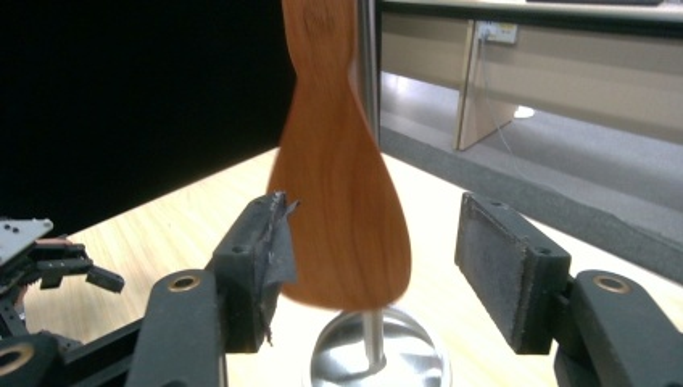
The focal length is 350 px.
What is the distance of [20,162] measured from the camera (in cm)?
70.7

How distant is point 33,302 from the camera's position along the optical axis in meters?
0.447

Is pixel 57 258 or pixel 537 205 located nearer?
pixel 57 258

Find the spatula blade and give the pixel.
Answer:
(342, 210)

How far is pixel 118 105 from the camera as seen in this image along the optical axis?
78.5 cm

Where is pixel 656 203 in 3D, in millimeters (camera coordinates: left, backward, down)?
(-1538, -1694, 53)

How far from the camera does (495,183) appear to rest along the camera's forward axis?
1919 mm

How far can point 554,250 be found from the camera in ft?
0.231

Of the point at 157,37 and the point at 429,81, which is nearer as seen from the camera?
the point at 157,37

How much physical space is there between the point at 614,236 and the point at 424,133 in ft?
3.969

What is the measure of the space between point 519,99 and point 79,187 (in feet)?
6.076

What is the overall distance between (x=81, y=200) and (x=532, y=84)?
1849 mm

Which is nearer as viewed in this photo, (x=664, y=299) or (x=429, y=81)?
(x=664, y=299)

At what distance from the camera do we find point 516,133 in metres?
2.348

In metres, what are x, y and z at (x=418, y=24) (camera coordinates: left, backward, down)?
(-0.440, -1.990, -0.959)

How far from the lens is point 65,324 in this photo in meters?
0.415

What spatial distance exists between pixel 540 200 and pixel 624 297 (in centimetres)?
196.1

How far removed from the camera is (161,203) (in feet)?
1.974
